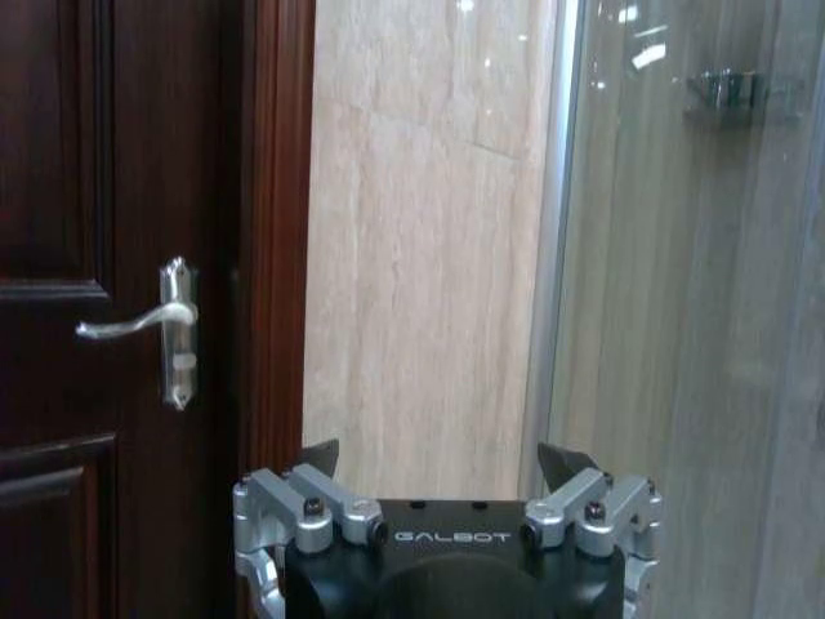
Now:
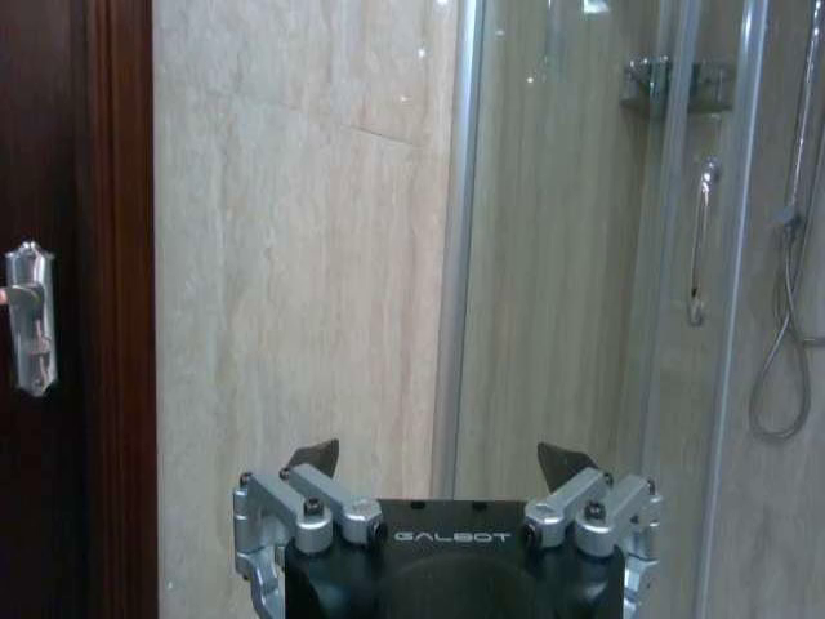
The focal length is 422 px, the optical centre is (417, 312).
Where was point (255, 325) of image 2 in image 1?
[381, 339]
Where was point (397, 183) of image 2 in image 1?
[501, 197]
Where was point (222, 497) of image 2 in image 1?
hidden
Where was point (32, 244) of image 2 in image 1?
[181, 261]
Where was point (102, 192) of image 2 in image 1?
[263, 209]
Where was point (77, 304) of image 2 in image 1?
[219, 318]
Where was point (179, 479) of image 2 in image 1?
hidden
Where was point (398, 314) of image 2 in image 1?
[498, 326]
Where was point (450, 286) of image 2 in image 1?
[544, 299]
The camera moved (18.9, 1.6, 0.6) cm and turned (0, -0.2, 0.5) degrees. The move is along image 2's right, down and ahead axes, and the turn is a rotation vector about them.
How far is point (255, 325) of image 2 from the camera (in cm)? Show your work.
Same point in image 1: (381, 339)
Lens distortion: small
With the camera's turn undone = (381, 339) rotated by (0, 0.2, -0.5) degrees = (383, 339)
Parallax in x = 383 − 255 = 128 px
Pixels from centre = 383 − 417 = -34 px
Depth = (focal length × move right − pixels from centre × move ahead) ÷ parallax = (422 × 18.9 − (-34) × 0.6) ÷ 128 = (7975.8 − (-20.4)) ÷ 128 = 7996.2 ÷ 128 = 62.5 cm
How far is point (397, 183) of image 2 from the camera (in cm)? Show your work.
Same point in image 1: (501, 197)
Lens distortion: small, but non-square pixels can throw off triangulation
Depth ≈ 75.4 cm
